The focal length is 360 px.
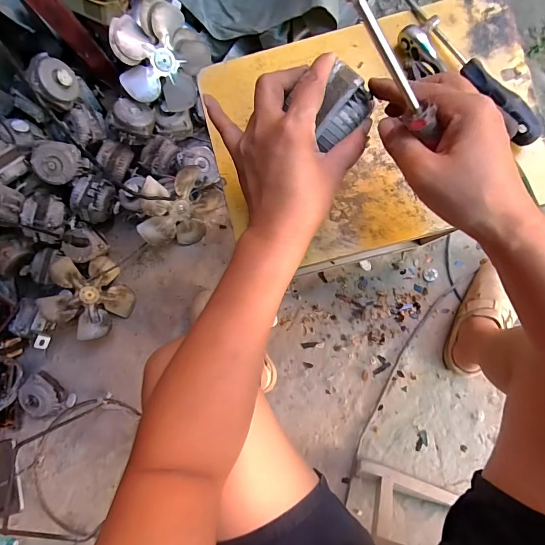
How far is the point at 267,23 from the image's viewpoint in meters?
0.69

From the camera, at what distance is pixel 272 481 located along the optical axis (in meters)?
0.35

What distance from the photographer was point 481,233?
0.788 feet

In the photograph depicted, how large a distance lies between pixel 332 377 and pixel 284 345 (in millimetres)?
123

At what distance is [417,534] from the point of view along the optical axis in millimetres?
701

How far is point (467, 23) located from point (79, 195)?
2.307ft

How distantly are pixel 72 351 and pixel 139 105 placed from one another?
57.2 cm

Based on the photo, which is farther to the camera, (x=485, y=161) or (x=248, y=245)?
(x=248, y=245)

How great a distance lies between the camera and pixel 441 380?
74.5 cm

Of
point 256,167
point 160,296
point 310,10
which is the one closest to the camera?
point 256,167

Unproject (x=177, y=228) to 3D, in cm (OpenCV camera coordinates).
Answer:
(-20.5, -9.5, 79.0)

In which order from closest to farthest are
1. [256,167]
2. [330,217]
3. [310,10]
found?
[256,167]
[330,217]
[310,10]

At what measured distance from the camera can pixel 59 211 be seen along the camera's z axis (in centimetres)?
74.3

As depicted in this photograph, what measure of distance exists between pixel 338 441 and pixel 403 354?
227 mm

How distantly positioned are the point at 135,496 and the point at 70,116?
0.76 m

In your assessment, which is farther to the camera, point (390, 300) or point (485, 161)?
point (390, 300)

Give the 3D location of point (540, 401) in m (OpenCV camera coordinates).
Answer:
(0.255, 0.123, 0.342)

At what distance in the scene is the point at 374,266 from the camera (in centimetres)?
78.7

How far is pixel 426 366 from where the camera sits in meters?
0.75

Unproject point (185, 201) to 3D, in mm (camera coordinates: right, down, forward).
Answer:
(-181, -147, 758)

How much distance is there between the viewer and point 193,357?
0.899 feet

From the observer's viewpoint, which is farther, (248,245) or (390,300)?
(390,300)

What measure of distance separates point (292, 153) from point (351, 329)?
0.58 metres
